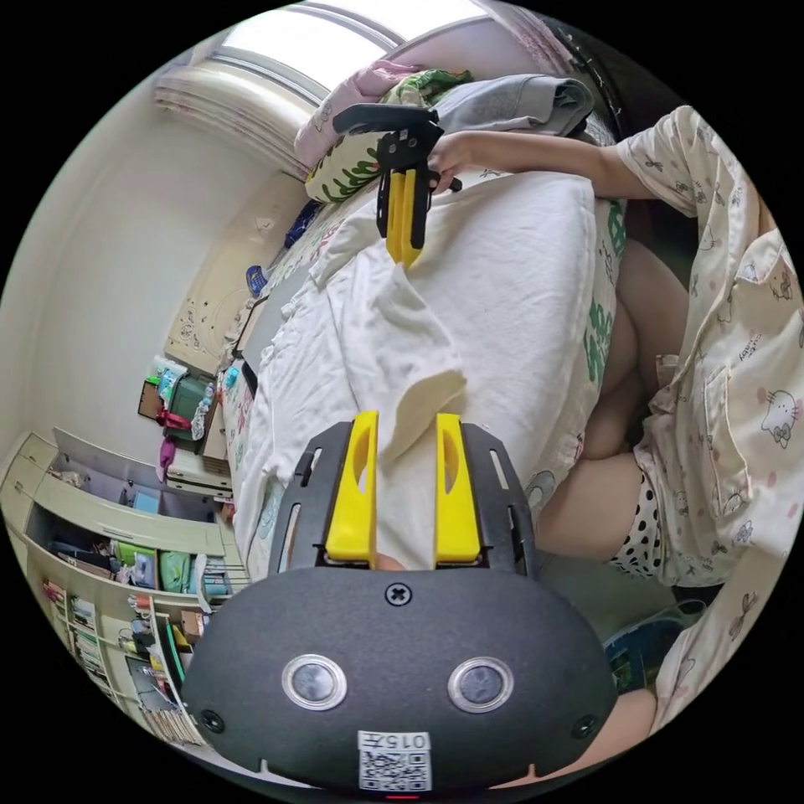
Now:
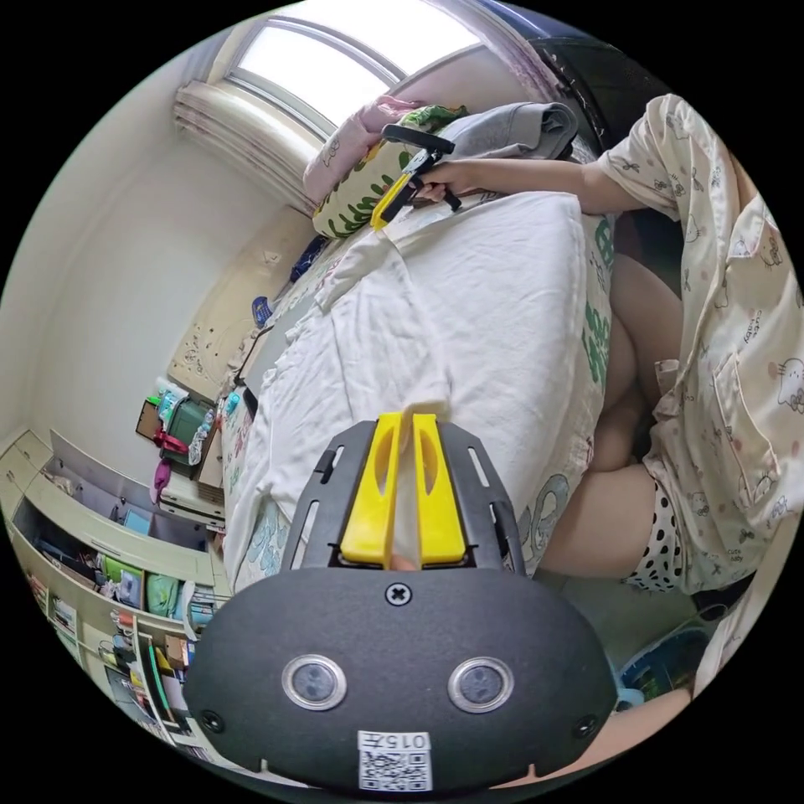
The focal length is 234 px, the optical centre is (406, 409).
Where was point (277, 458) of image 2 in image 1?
[280, 441]
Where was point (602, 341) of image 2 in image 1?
[603, 337]
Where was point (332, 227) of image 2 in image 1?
[326, 192]
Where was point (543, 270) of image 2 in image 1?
[548, 267]
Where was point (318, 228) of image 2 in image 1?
[311, 193]
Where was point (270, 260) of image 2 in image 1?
[263, 228]
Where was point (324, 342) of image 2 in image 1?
[321, 322]
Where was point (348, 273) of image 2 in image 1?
[343, 248]
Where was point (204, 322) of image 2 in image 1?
[198, 296]
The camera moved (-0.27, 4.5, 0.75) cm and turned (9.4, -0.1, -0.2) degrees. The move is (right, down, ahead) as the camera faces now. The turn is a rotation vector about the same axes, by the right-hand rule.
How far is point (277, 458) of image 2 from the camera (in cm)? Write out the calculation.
Same point in image 1: (280, 441)
Lens distortion: too large to triangulate
Depth by eye ≈ 49.6 cm
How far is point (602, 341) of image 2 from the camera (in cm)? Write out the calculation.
Same point in image 1: (603, 337)
Lens distortion: too large to triangulate
Depth by eye ≈ 27.8 cm
